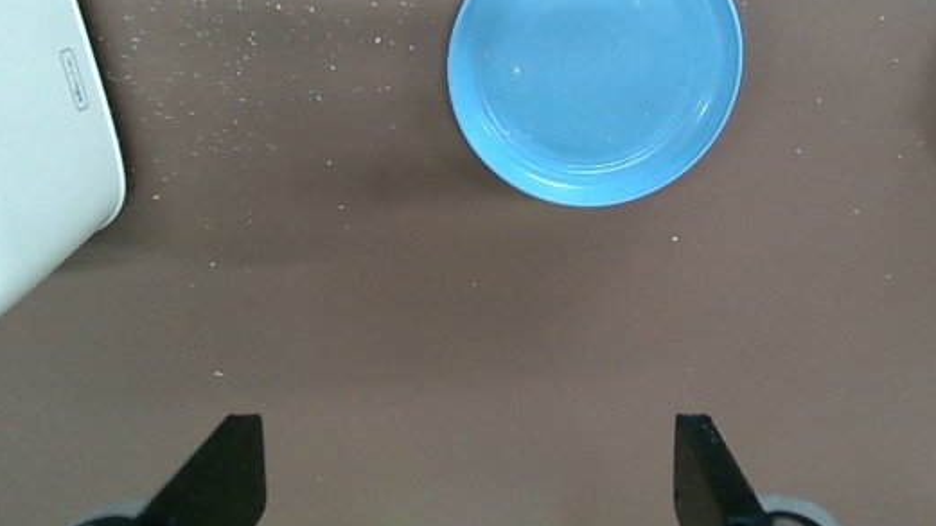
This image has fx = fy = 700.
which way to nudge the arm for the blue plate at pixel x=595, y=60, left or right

right

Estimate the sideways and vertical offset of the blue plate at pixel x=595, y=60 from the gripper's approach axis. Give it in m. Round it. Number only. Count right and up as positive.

(0.06, 0.11)

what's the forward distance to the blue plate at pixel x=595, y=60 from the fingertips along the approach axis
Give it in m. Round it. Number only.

0.33

